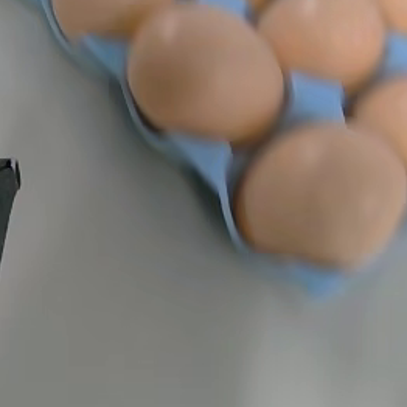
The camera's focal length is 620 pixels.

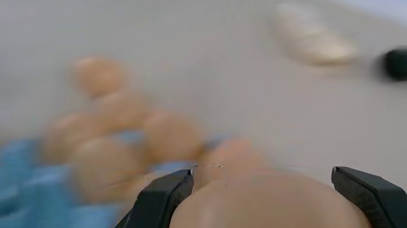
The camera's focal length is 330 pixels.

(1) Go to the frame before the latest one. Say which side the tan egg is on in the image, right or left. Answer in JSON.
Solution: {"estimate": "right"}
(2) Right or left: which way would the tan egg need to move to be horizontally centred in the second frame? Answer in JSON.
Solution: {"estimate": "right"}
